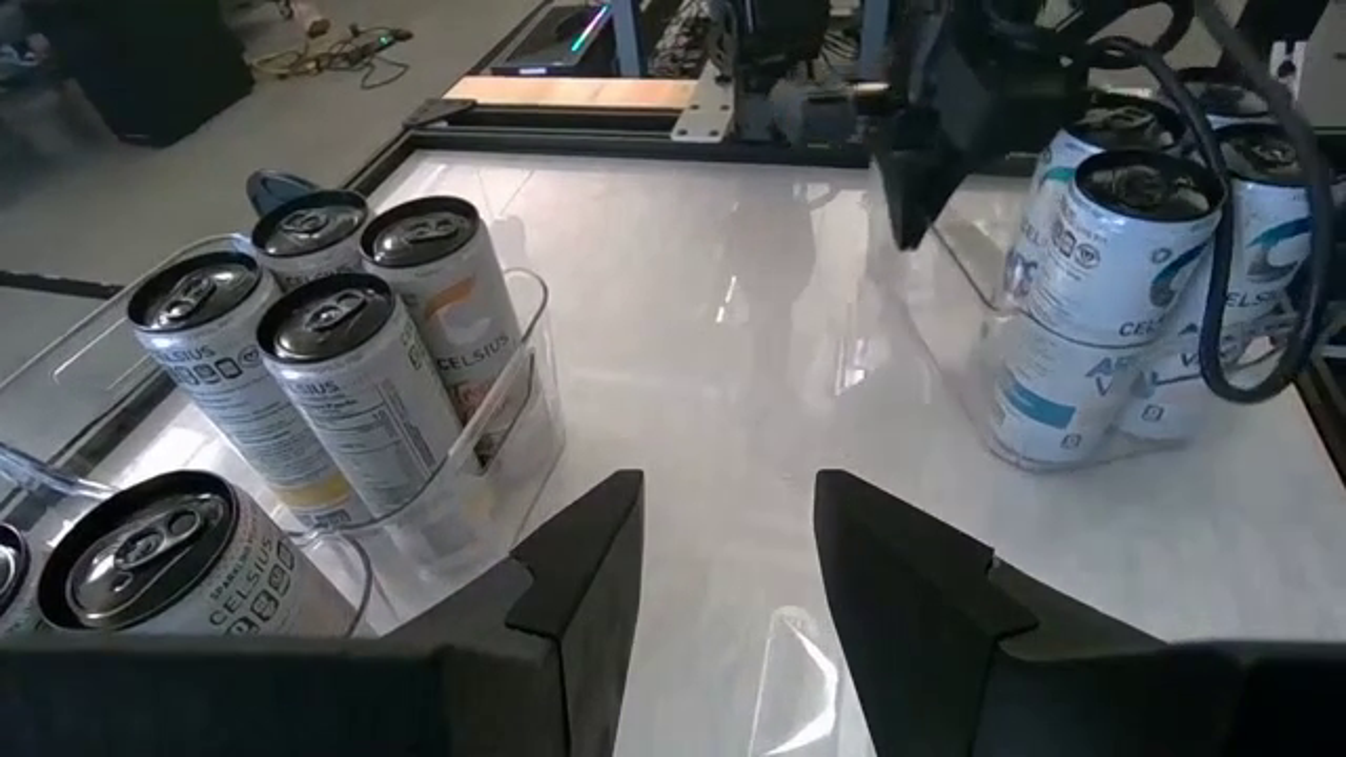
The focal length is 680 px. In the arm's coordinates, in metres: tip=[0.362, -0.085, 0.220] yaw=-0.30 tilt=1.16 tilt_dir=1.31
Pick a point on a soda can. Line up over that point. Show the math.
Soda can: pixel (306, 234)
Spot straight below the gripper: below the image
Offset right in the image ≈ -0.193 m
Offset up in the image ≈ 0.214 m
Image right, in the arm's axes = (cos(yaw), sin(yaw)) = (cos(-0.30), sin(-0.30)) = (0.955, -0.296)
Image up, in the arm's axes = (-sin(yaw), cos(yaw)) = (0.296, 0.955)
Move = offset right · image right + offset up · image up = -0.193 · (0.955, -0.296) + 0.214 · (0.296, 0.955) = (-0.121, 0.261) m
Goal = tip + move = (0.362, -0.085) + (-0.121, 0.261) = (0.241, 0.176) m
Distance to move = √((-0.121)² + 0.261²) = 0.288 m
Already lined up (within 0.02 m)? 0.288 ≥ 0.02, so no
